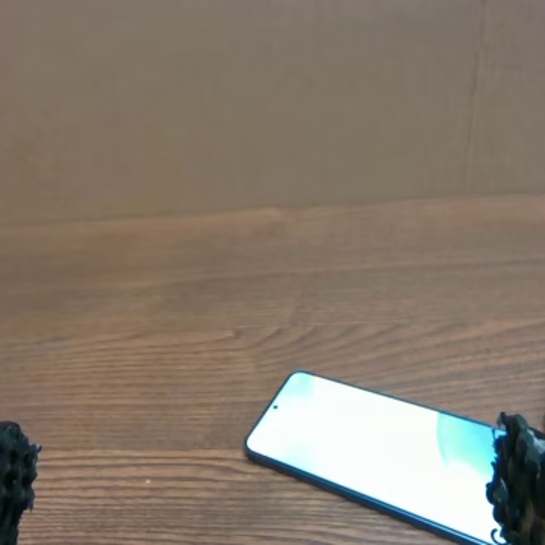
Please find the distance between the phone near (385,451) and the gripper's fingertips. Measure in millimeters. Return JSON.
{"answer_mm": 209}
